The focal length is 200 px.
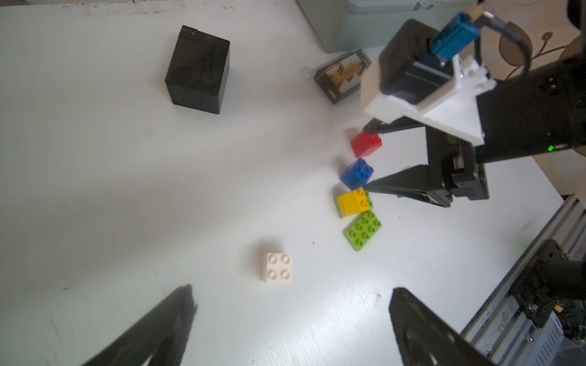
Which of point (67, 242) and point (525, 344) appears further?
point (525, 344)

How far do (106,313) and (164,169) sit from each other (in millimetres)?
159

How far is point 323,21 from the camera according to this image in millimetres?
406

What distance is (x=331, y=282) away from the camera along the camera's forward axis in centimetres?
29.2

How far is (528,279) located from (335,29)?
22.52 inches

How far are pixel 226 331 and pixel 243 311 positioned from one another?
26 millimetres

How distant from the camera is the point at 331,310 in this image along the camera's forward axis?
28.1 centimetres

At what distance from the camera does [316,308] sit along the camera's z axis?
0.906ft

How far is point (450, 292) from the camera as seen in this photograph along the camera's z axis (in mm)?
343

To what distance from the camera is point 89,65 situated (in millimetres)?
291

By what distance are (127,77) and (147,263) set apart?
0.822ft

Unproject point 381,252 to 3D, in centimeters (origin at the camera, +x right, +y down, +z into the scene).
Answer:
(14.5, 10.7, 32.9)

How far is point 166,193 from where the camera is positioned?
10.52 inches

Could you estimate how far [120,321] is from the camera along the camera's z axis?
8.55 inches

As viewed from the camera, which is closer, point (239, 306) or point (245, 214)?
point (239, 306)

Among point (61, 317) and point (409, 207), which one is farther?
point (409, 207)

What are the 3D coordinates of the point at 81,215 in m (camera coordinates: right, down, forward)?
(-0.243, 0.037, 0.235)
